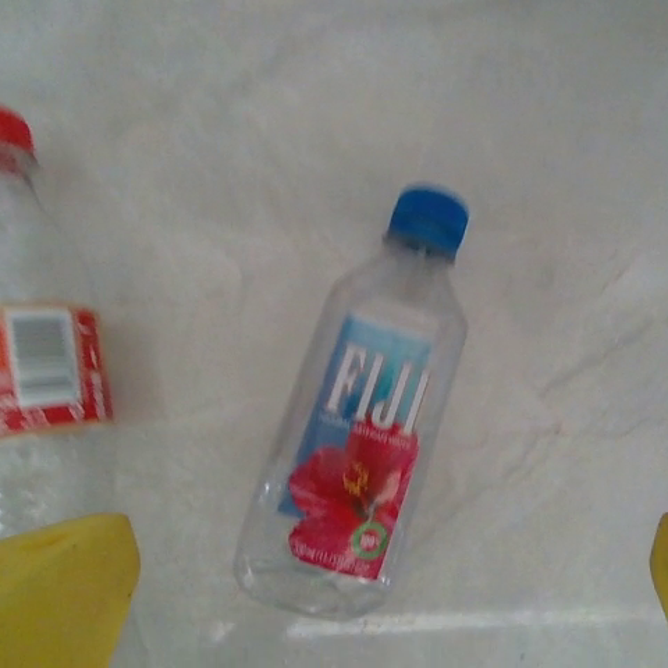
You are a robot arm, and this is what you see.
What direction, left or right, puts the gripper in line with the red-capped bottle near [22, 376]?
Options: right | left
left
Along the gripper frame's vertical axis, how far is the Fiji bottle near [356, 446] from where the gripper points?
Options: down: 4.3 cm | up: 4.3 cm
down: 4.3 cm
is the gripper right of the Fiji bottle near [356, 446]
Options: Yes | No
Yes
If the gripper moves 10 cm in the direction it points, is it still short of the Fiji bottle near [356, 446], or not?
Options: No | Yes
No
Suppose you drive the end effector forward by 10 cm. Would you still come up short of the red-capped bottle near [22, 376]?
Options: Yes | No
No
